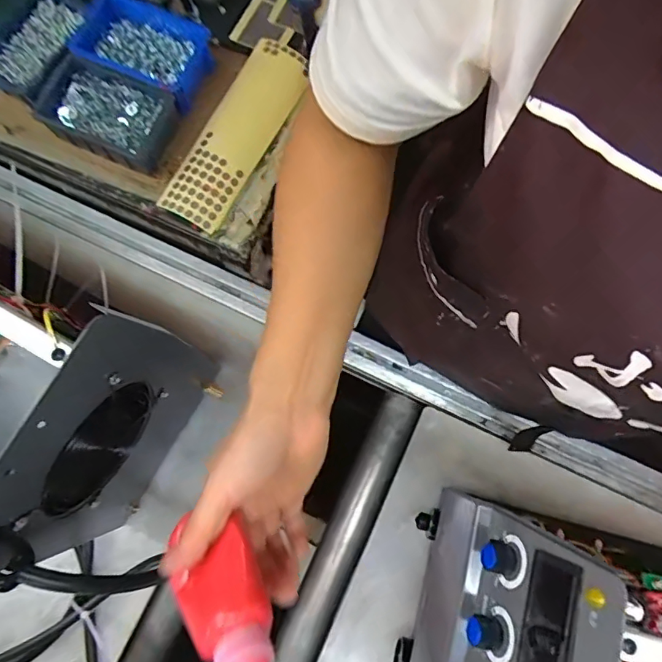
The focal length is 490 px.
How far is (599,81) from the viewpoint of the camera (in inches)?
6.55

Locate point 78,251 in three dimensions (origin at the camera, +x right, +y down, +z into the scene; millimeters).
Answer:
(-312, -98, 605)

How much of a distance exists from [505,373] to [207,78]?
52.6 cm

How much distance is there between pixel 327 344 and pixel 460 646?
0.24 metres

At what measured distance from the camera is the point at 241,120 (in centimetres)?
62.2

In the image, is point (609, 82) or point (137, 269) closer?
point (609, 82)

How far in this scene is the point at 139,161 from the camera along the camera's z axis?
1.935ft

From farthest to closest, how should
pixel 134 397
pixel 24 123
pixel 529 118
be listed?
pixel 24 123 → pixel 134 397 → pixel 529 118

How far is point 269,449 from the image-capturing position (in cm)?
30.4

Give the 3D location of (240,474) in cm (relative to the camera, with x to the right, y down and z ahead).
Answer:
(-5.5, 8.8, 29.9)

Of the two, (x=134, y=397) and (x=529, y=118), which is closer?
(x=529, y=118)

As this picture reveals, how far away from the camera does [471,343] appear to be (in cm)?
41.2

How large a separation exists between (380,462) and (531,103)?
1.505 feet

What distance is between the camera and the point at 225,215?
0.60 metres

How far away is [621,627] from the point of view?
25.6 centimetres

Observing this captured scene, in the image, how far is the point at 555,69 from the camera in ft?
0.57

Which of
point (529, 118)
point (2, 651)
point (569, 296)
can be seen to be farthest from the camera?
point (2, 651)

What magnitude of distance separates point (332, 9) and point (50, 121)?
46.4 centimetres

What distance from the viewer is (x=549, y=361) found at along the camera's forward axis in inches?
10.23

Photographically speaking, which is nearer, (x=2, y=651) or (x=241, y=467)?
(x=241, y=467)

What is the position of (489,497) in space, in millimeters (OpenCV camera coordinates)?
(180, 189, 555)

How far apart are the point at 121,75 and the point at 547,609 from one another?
690 mm

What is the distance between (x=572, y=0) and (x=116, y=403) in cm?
34.4
